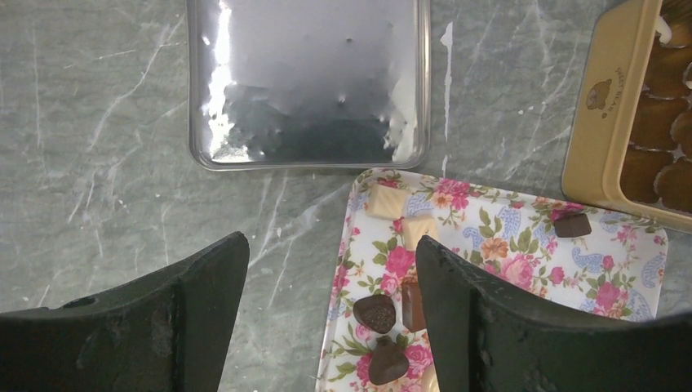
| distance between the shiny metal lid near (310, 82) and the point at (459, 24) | 13.9 centimetres. |
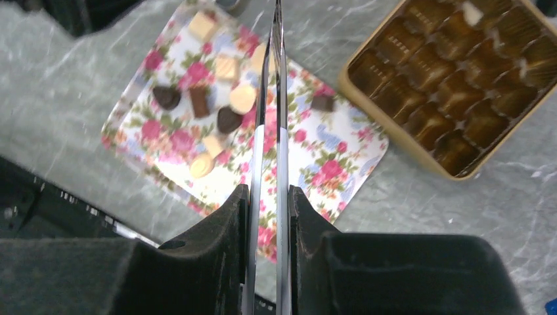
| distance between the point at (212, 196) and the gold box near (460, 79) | 31.4 centimetres. |
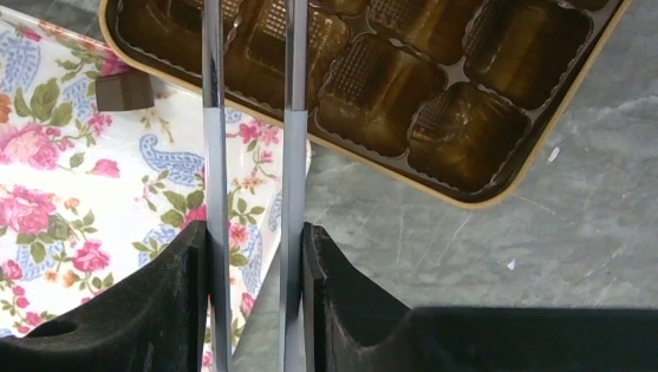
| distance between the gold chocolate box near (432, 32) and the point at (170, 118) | 12.9 centimetres. |
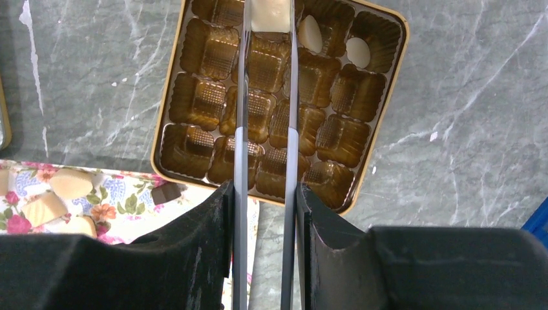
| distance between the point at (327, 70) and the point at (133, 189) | 22.5 centimetres. |
